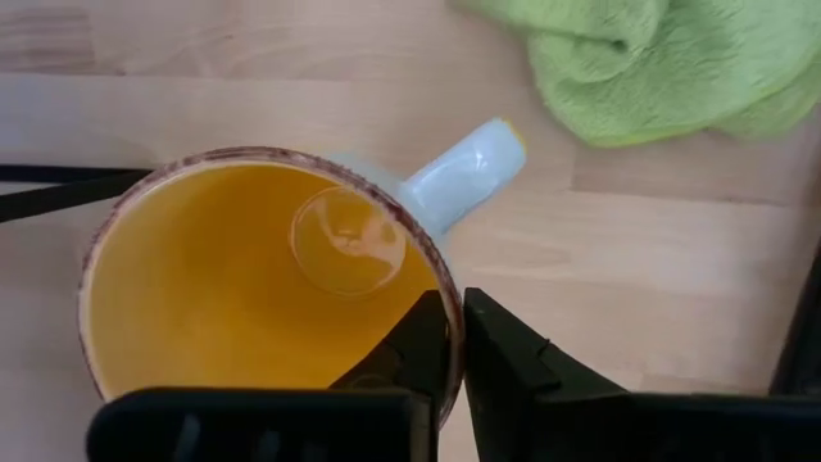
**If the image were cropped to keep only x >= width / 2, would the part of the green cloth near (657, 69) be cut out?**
no

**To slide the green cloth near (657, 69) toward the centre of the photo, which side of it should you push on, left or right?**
right

